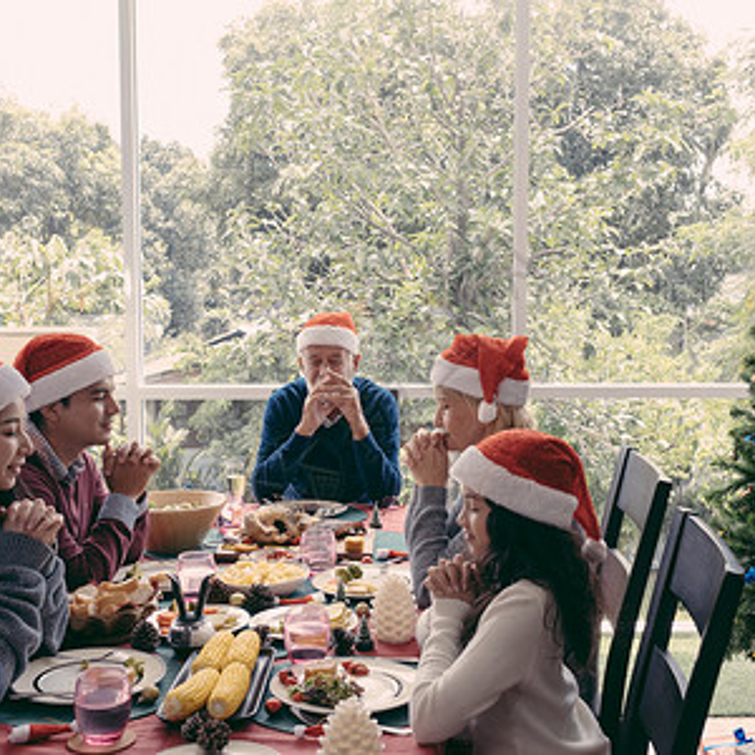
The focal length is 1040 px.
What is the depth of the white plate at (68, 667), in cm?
162.2
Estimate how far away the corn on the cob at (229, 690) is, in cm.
146.2
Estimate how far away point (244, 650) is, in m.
1.608
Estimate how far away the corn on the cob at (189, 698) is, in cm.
145.4
